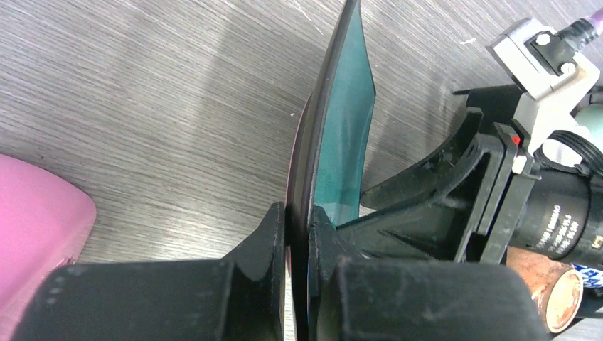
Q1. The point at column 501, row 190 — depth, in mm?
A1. 159

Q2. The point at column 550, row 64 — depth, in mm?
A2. 157

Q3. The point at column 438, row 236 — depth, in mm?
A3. 190

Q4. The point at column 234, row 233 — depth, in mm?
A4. 241

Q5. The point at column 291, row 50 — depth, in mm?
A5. 242

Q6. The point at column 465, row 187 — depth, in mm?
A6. 172

